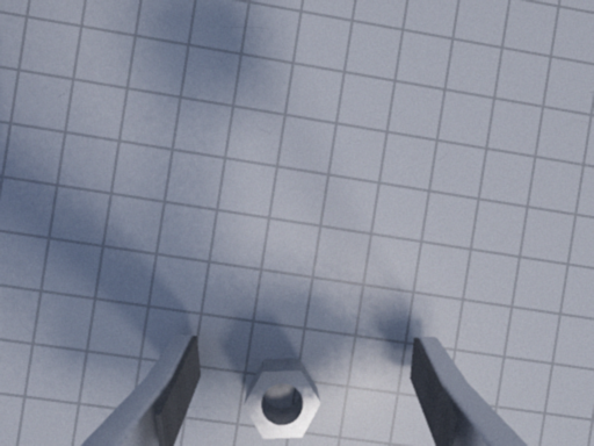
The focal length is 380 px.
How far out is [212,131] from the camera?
6.22 inches

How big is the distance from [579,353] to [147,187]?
0.198m

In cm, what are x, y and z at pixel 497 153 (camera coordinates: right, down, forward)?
(8.6, -3.0, 16.3)

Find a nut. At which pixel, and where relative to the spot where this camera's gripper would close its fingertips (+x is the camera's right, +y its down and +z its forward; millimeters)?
[288, 416], offset (-7, 23, -1)

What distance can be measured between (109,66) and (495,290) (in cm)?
18.7

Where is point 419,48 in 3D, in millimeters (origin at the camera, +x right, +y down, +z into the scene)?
(52, -74, 162)

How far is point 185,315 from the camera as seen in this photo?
0.519 ft

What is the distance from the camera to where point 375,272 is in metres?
0.162

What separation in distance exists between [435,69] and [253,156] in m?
0.086

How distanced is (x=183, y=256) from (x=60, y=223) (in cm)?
5.1

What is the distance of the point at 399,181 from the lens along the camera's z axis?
162 millimetres

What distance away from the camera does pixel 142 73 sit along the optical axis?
0.156m

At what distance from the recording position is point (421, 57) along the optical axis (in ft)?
0.530

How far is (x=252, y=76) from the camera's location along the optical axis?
15.8 cm

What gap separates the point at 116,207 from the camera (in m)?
0.156
